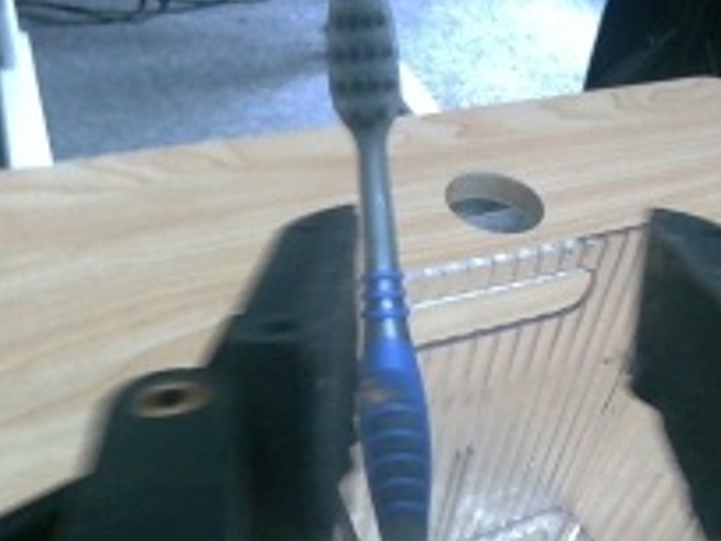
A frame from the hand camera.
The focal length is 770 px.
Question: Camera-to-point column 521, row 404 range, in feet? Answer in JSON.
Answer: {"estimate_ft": 0.7}

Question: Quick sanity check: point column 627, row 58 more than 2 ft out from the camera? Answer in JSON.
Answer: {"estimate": true}

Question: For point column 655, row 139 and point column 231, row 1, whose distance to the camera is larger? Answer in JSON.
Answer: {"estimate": "point column 231, row 1"}

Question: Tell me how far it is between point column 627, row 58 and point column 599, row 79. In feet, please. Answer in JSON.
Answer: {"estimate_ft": 0.2}

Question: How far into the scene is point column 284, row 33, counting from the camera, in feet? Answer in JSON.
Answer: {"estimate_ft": 6.1}

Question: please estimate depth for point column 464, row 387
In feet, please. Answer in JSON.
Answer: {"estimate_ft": 0.6}

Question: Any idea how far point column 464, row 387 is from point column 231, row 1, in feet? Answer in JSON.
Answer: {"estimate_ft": 6.4}

